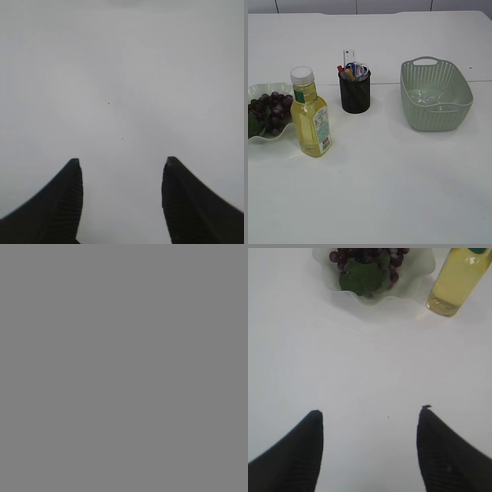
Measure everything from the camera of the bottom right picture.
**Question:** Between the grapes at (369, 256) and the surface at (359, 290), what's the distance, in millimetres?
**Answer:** It's about 57 millimetres.

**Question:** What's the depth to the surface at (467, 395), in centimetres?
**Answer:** Close to 42.0 centimetres.

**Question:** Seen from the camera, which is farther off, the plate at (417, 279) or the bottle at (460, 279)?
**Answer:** It's the plate.

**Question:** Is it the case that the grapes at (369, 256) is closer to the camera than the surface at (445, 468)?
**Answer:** nope

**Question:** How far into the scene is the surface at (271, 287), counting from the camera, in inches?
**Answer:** Maybe 18.1 inches.

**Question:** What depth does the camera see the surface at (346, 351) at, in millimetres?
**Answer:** Depth: 430 millimetres.

